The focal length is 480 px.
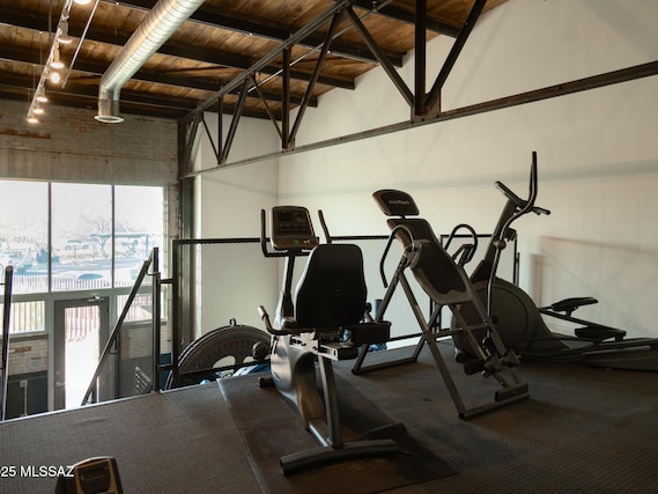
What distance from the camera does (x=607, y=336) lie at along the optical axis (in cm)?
391

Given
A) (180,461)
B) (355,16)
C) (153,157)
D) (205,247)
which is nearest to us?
(180,461)

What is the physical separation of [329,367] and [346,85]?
595 centimetres

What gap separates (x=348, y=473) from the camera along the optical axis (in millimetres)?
2334

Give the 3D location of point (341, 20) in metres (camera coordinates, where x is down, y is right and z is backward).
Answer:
(-2.41, 0.14, -5.06)

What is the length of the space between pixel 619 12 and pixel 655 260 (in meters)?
2.24

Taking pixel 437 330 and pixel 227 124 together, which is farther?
pixel 227 124

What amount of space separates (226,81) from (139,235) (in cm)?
350

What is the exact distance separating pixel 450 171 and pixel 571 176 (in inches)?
60.8

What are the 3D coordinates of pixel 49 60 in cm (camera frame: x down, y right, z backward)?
(-187, -280, -486)

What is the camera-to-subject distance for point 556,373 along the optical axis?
382 cm

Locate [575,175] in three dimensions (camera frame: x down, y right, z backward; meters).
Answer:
(-0.70, 2.42, -4.60)

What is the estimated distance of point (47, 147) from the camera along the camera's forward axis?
8.40 metres

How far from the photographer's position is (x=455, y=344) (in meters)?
4.04

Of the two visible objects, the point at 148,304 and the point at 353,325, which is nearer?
the point at 353,325

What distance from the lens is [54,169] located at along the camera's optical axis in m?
8.45

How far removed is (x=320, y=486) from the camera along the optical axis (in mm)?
2231

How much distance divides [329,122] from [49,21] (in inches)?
172

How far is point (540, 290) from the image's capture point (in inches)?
198

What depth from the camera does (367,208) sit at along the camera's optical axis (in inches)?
286

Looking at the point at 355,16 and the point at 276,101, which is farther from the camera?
the point at 276,101

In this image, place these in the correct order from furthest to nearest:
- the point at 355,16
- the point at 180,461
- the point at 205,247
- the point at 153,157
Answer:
the point at 153,157 > the point at 205,247 > the point at 355,16 > the point at 180,461

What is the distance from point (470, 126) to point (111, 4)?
414cm
